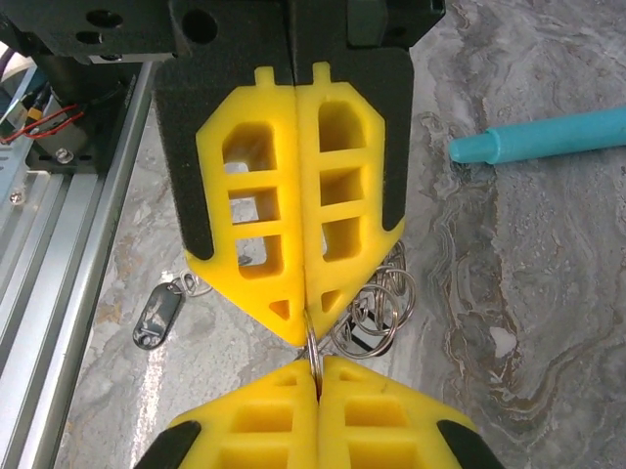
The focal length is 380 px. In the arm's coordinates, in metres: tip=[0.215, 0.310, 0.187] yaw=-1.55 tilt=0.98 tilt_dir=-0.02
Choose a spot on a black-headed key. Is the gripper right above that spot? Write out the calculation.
Black-headed key: pixel (156, 318)
Where the gripper would land: (303, 430)
Gap right in the image ≈ -0.105 m
Gap up in the image ≈ 0.072 m
Image right, in the arm's axes = (cos(yaw), sin(yaw)) = (cos(-1.55), sin(-1.55)) = (0.021, -1.000)
Image up, in the arm's axes = (-sin(yaw), cos(yaw)) = (1.000, 0.021)
Move = gap right · image right + gap up · image up = -0.105 · (0.021, -1.000) + 0.072 · (1.000, 0.021) = (0.070, 0.107) m
Target = tip + move = (0.215, 0.310) + (0.070, 0.107) = (0.285, 0.417) m
Length of the move = √(0.070² + 0.107²) = 0.128 m
Lined up (within 0.02 m)? 0.128 ≥ 0.02, so no
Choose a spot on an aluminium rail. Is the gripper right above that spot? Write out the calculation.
Aluminium rail: pixel (59, 244)
Where the gripper would land: (303, 430)
Gap right in the image ≈ -0.194 m
Gap up in the image ≈ 0.134 m
Image right, in the arm's axes = (cos(yaw), sin(yaw)) = (cos(-1.55), sin(-1.55)) = (0.021, -1.000)
Image up, in the arm's axes = (-sin(yaw), cos(yaw)) = (1.000, 0.021)
Move = gap right · image right + gap up · image up = -0.194 · (0.021, -1.000) + 0.134 · (1.000, 0.021) = (0.130, 0.197) m
Target = tip + move = (0.215, 0.310) + (0.130, 0.197) = (0.345, 0.507) m
Length of the move = √(0.130² + 0.197²) = 0.236 m
Lined up (within 0.02 m)? 0.236 ≥ 0.02, so no
